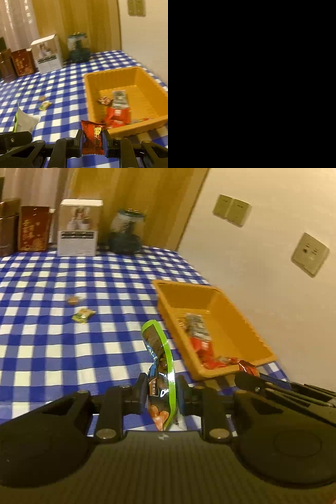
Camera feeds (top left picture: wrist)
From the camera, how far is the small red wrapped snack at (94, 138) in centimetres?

approximately 12.8cm

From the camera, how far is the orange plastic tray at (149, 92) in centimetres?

approximately 37.1cm

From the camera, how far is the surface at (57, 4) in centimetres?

approximately 66.1cm

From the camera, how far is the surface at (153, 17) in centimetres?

approximately 41.2cm

